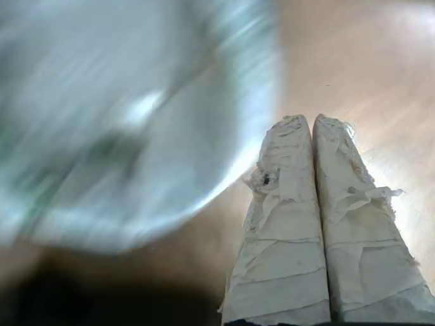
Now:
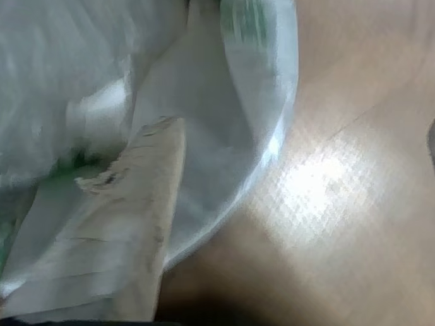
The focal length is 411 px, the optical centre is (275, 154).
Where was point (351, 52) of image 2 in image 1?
[358, 99]
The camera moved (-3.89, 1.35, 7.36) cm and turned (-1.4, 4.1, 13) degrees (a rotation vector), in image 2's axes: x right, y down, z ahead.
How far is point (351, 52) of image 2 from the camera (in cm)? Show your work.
Same point in image 1: (358, 99)
Lens distortion: small
Without the rotation = (358, 99) rotated by (1.4, -4.1, -13) degrees = (313, 76)
Disparity in x = 313 − 351 = -38 px
Pixels from centre = 313 − 275 = 38 px
Depth = (focal length × move right − pixels from centre × move ahead) / disparity = (411 × (-3.89) − 38 × 7.36) / (-38) = (-1598.79 − 279.68) / (-38) = -1878.47 / (-38) = 49.4 cm
